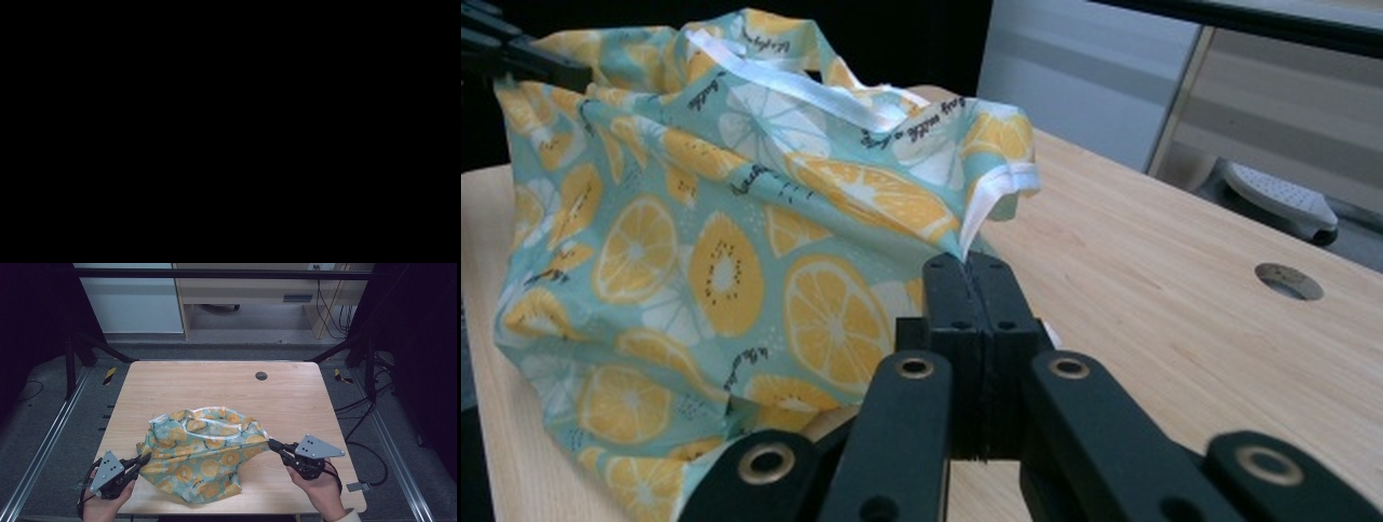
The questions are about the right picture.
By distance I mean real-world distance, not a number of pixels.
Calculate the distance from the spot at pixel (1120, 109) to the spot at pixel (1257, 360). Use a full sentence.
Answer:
The spot at pixel (1120, 109) and the spot at pixel (1257, 360) are 1295 mm apart.
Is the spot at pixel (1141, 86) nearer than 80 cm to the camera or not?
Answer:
no
